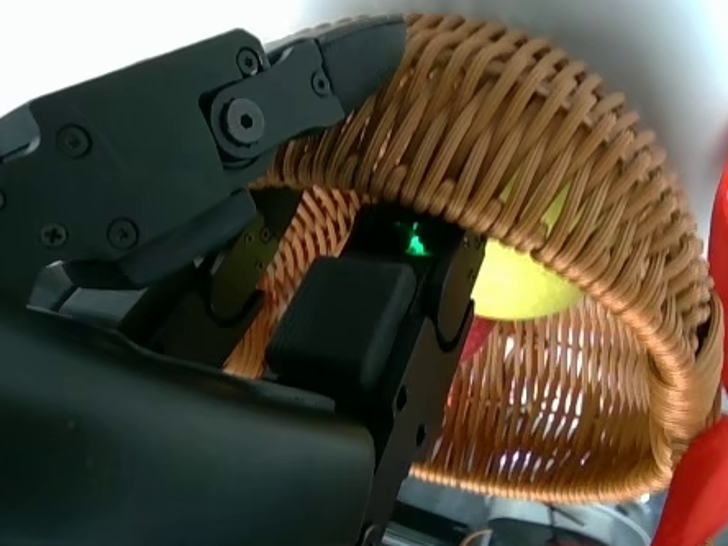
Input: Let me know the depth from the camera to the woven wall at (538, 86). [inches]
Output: Approximately 5.0 in.
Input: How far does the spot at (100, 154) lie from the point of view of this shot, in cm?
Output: I'd estimate 7.6 cm.
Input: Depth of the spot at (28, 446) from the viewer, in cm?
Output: Approximately 5.8 cm.
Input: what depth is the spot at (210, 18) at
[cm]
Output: It's roughly 24.3 cm from the lens.
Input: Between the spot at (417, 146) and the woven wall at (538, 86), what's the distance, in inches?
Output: Best guess: 1.1 in.
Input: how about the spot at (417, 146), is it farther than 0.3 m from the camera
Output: No
